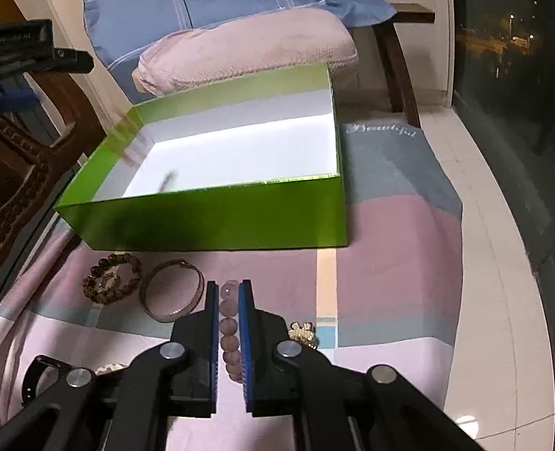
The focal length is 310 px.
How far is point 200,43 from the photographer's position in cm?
49.0

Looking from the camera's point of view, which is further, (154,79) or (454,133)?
(454,133)

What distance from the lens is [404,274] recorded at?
20.8cm

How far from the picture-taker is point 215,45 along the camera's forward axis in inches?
17.74

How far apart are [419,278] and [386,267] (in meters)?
0.03

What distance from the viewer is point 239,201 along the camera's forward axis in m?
0.21

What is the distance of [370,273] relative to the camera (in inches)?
8.52

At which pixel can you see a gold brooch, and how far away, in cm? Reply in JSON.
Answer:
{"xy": [303, 332], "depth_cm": 18.9}

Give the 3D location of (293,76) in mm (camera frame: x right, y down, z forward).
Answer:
(23, -173, 327)

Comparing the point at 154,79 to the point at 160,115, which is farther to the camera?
the point at 154,79

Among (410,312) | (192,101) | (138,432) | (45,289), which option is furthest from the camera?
(192,101)

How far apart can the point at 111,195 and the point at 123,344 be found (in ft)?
0.64

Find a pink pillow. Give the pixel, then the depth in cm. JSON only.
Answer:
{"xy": [249, 44], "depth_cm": 41.7}

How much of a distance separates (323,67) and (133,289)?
1.019 ft

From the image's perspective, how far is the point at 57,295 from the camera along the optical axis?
25.9 centimetres

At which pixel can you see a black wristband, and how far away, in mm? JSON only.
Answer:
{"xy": [35, 379], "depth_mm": 185}

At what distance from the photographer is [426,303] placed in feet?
0.62

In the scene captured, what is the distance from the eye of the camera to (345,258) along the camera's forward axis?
0.23 meters

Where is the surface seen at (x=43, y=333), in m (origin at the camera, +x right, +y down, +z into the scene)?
(-0.232, 0.115, 0.229)

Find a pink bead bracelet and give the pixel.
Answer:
(228,328)

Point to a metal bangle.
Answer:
[171,290]

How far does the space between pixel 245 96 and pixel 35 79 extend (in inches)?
11.46

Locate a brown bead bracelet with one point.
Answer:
(112, 278)
